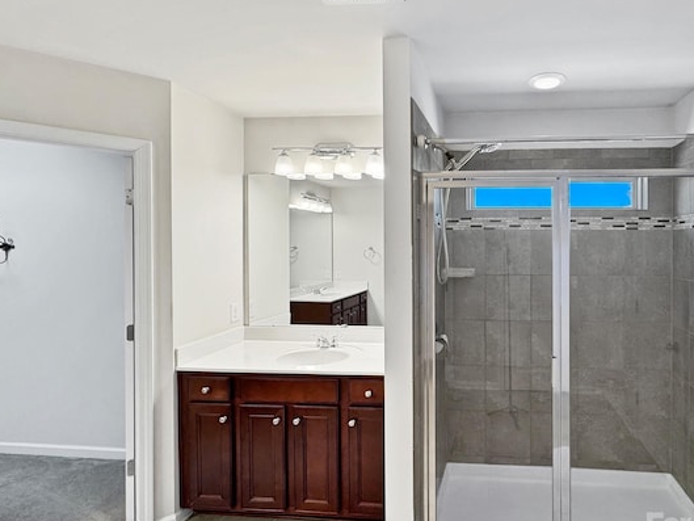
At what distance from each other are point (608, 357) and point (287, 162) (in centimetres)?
233

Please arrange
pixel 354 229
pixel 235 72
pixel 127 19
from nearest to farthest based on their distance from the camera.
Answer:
pixel 127 19 < pixel 235 72 < pixel 354 229

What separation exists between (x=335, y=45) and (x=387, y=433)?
5.55 feet

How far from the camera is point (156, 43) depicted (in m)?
2.83

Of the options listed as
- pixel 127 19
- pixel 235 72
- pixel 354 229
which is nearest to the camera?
pixel 127 19

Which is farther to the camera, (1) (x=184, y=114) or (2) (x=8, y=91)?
(1) (x=184, y=114)

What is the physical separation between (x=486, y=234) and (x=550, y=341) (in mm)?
559

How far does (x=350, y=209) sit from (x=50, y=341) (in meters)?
2.38

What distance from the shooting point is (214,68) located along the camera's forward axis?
3.20 metres

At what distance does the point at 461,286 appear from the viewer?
9.52ft

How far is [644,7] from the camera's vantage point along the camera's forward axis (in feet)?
7.67

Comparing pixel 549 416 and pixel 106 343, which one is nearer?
pixel 549 416

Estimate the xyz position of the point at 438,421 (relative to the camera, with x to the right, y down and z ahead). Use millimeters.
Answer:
(423, 743, 2942)

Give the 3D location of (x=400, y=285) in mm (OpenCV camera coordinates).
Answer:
(228, 106, 2726)

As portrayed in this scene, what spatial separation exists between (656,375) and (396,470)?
122 centimetres

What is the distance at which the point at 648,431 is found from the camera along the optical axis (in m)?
2.82

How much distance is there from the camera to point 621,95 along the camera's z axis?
143 inches

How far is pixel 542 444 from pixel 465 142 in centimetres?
140

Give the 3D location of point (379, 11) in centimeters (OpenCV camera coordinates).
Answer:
(12, -92, 240)

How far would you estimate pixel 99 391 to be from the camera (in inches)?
180

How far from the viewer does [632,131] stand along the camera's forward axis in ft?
13.0

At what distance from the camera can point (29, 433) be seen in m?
4.66

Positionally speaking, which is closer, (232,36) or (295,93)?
(232,36)
